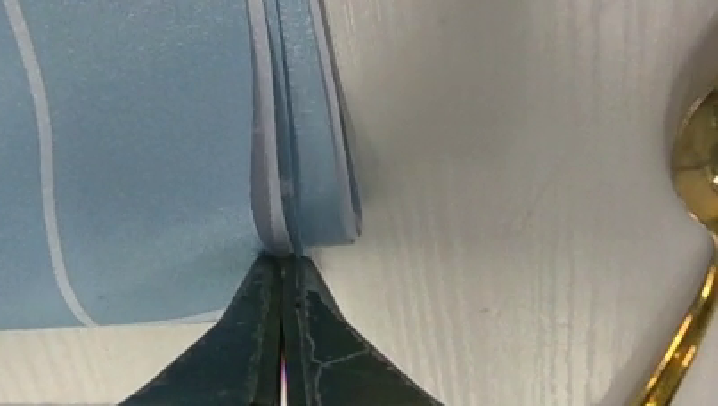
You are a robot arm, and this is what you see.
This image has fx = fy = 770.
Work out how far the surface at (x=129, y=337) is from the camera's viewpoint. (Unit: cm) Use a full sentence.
The distance from the camera to the surface at (x=129, y=337) is 17.8 centimeters.
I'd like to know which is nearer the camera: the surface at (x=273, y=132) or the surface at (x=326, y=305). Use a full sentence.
In the depth comparison of the surface at (x=273, y=132) and the surface at (x=326, y=305), the closer one is the surface at (x=326, y=305).
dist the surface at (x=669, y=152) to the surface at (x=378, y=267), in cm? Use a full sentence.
Measured in 3D, the distance from the surface at (x=669, y=152) to the surface at (x=378, y=267) is 5.8 centimeters.
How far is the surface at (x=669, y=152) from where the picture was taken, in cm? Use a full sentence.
The surface at (x=669, y=152) lies at roughly 13.7 centimeters from the camera.
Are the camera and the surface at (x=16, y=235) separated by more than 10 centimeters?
Yes
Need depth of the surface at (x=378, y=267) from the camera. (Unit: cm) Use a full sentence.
The surface at (x=378, y=267) has a depth from the camera of 15.8 centimeters.
